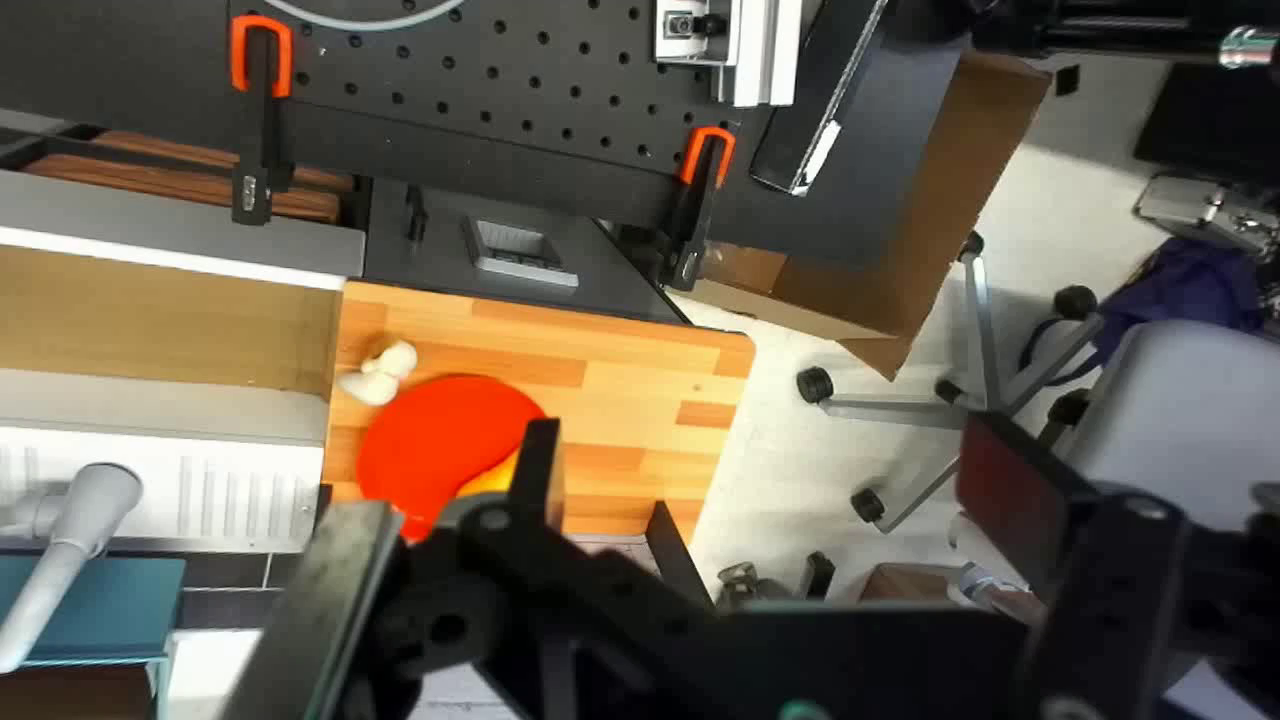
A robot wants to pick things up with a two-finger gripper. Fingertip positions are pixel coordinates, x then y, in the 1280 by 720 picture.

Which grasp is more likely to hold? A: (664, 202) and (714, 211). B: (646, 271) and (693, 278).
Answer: A

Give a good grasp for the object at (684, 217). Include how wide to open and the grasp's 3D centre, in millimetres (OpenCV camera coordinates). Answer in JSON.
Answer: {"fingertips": [[649, 196], [730, 212]], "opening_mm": 62, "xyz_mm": [36, -109, 512]}

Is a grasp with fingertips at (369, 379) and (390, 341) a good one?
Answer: No

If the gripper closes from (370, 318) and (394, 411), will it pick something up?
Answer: Yes

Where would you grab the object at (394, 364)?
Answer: [[360, 344], [406, 389]]

